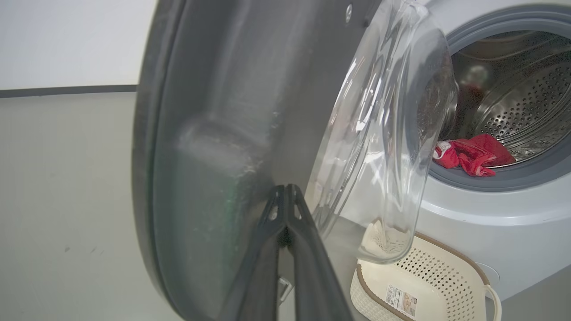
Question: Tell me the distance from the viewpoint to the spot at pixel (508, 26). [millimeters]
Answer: about 318 millimeters

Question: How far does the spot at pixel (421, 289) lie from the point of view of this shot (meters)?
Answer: about 0.620 meters

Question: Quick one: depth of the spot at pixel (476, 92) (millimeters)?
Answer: about 655 millimeters

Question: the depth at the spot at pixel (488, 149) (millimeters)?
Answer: about 534 millimeters

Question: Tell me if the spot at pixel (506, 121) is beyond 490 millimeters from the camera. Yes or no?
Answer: yes

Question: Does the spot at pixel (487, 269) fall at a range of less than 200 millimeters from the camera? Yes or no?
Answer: no

